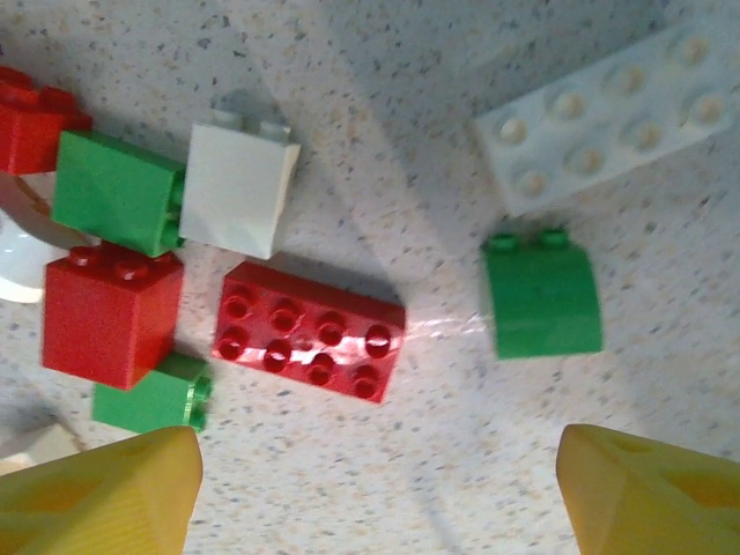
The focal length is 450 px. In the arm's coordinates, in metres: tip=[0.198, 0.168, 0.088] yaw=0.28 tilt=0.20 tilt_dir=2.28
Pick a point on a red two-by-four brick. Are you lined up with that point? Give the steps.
Red two-by-four brick: at (317, 334)
Going straight down, the gripper lands at: (392, 335)
Gap right in the picture ≈ -0.024 m
Gap up in the picture ≈ 0.002 m
Picture right, in the arm's axes = (cos(yaw), sin(yaw)) = (cos(0.28), sin(0.28)) = (0.961, 0.276)
Picture up, in the arm's axes = (-sin(yaw), cos(yaw)) = (-0.276, 0.961)
Move = gap right · picture right + gap up · picture up = -0.024 · (0.961, 0.276) + 0.002 · (-0.276, 0.961) = (-0.024, -0.005) m
Goal = tip + move = (0.198, 0.168) + (-0.024, -0.005) = (0.174, 0.163) m
Length of the move = √((-0.024)² + (-0.005)²) = 0.025 m
Lined up (within 0.02 m)? 0.025 ≥ 0.02, so no
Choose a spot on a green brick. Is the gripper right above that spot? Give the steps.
Green brick: at (119, 191)
Going straight down, the gripper lands at: (392, 335)
Gap right in the picture ≈ -0.089 m
Gap up in the picture ≈ 0.049 m
Picture right, in the arm's axes = (cos(yaw), sin(yaw)) = (cos(0.28), sin(0.28)) = (0.961, 0.276)
Picture up, in the arm's axes = (-sin(yaw), cos(yaw)) = (-0.276, 0.961)
Move = gap right · picture right + gap up · picture up = -0.089 · (0.961, 0.276) + 0.049 · (-0.276, 0.961) = (-0.099, 0.023) m
Goal = tip + move = (0.198, 0.168) + (-0.099, 0.023) = (0.099, 0.191) m
Length of the move = √((-0.099)² + 0.023²) = 0.102 m
Lined up (within 0.02 m)? 0.102 ≥ 0.02, so no
